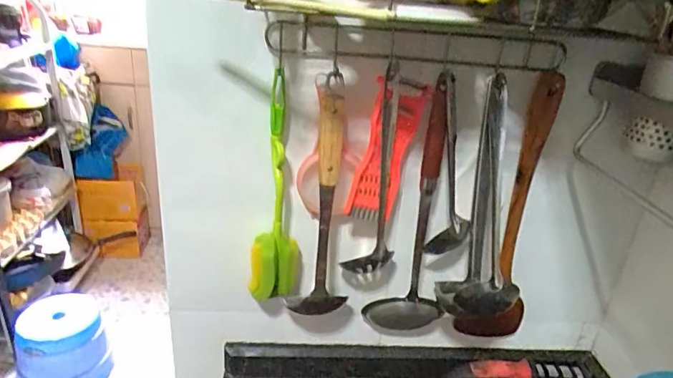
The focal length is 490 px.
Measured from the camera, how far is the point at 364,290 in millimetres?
680

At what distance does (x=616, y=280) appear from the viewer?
684mm

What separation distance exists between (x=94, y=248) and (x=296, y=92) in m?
1.922

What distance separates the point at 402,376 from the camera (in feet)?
2.388

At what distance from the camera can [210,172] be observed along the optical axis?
0.839 m

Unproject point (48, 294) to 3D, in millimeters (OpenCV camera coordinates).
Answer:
(-1061, 389, 1795)

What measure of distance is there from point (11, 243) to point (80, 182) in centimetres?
61.0

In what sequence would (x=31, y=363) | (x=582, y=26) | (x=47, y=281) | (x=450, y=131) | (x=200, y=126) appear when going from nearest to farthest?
(x=582, y=26) → (x=450, y=131) → (x=200, y=126) → (x=31, y=363) → (x=47, y=281)

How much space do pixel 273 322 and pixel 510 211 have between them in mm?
361

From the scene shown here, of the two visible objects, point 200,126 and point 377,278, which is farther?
point 200,126

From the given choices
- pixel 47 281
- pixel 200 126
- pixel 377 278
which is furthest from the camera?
pixel 47 281

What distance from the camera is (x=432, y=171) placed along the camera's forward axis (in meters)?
0.565

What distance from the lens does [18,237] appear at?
1.778m

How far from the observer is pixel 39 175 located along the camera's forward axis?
1935 millimetres

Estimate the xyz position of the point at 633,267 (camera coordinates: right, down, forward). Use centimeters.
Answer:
(40.9, 10.8, 67.0)

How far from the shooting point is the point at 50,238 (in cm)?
197.9

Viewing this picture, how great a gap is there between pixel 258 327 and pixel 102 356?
48.44 inches

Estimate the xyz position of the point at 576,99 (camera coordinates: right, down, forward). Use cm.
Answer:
(27.7, -10.4, 56.2)

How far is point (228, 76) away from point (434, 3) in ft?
0.851

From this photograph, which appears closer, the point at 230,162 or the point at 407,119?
the point at 407,119

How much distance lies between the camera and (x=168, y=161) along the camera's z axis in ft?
2.880

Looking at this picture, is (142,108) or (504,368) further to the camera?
(142,108)

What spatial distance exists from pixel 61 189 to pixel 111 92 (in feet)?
1.609
